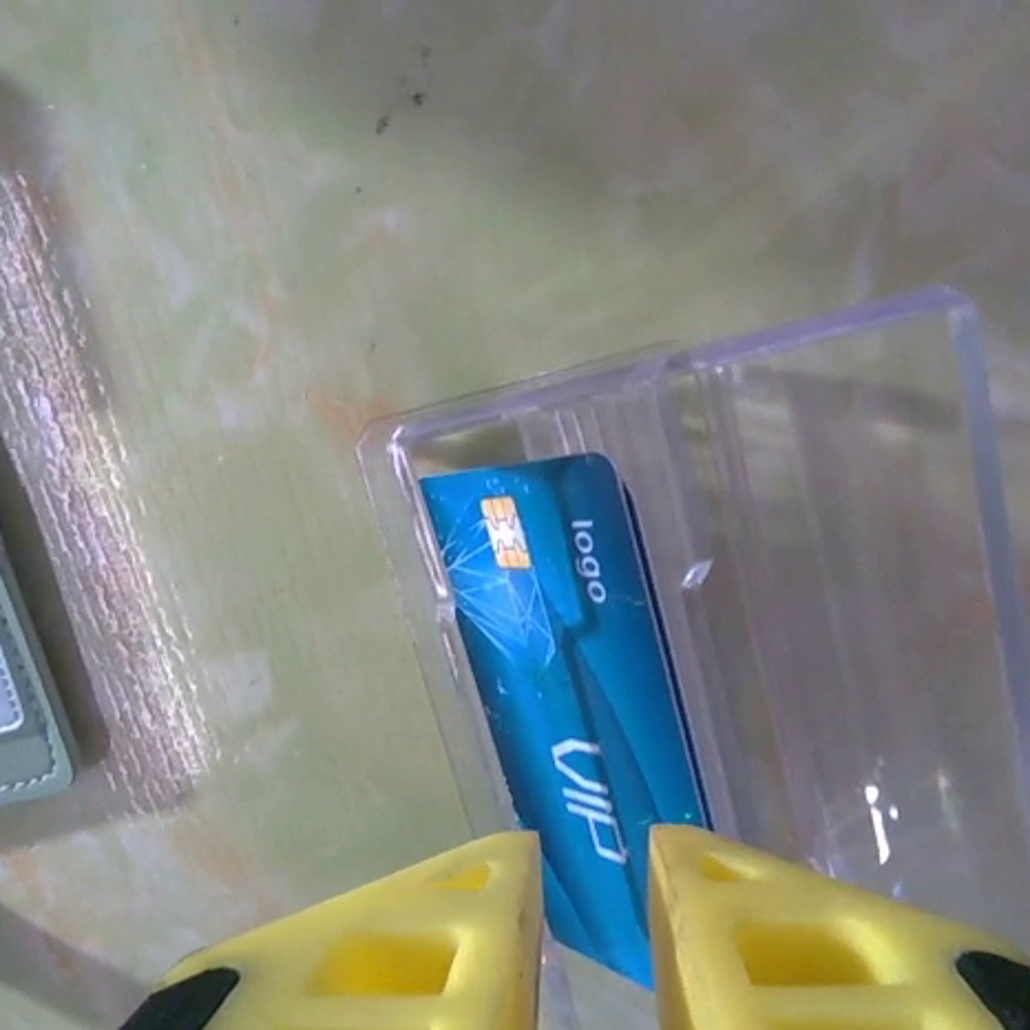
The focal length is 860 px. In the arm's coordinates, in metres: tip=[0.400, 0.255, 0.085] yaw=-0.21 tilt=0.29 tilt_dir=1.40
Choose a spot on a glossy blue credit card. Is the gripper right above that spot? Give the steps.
Glossy blue credit card: at (569, 686)
Spot straight below the gripper: (595, 749)
Error right in the image ≈ -0.003 m
Error up in the image ≈ 0.010 m
Image right, in the arm's axes = (cos(yaw), sin(yaw)) = (cos(-0.21), sin(-0.21)) = (0.978, -0.208)
Image up, in the arm's axes = (-sin(yaw), cos(yaw)) = (0.208, 0.978)
Move = error right × image right + error up × image up = -0.003 × (0.978, -0.208) + 0.010 × (0.208, 0.978) = (-0.001, 0.010) m
New position = tip + move = (0.400, 0.255) + (-0.001, 0.010) = (0.399, 0.265) m
Length of the move = √((-0.001)² + 0.010²) = 0.010 m
Lined up (within 0.02 m)? 0.010 < 0.02, so yes
